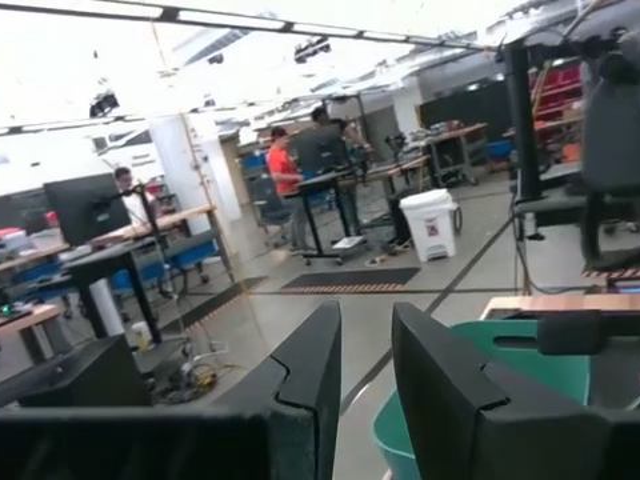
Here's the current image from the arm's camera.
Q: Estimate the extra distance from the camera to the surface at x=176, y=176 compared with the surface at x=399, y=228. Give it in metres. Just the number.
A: 0.84
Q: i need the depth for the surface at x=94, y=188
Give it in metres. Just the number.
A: 3.01
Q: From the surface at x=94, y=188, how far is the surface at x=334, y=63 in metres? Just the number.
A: 3.67
